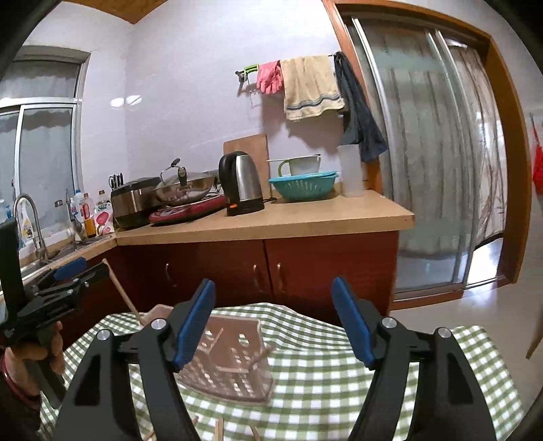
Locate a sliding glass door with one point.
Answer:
(434,170)

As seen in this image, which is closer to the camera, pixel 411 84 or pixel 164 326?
pixel 164 326

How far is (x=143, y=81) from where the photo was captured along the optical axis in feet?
3.624

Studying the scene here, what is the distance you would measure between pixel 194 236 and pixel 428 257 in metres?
1.502

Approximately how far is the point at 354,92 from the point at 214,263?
0.951m

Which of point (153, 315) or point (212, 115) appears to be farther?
point (212, 115)

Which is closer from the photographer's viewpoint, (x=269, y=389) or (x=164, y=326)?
(x=164, y=326)

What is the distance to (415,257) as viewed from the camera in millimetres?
1228

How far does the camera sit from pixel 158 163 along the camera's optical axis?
4.092 ft

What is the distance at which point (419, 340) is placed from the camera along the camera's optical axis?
6.3 cm

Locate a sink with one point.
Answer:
(34, 265)

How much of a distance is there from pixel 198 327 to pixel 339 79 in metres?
1.102

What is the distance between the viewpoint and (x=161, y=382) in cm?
4.5

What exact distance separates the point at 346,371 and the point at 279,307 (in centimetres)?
28.7

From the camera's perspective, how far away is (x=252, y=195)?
0.747 metres

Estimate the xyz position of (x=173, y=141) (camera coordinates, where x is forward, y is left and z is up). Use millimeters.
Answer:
(1175, 650, 576)

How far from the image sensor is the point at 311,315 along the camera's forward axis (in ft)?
2.010

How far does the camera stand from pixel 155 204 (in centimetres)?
97.1

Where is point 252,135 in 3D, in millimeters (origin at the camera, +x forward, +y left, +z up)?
(1049, 109, 510)
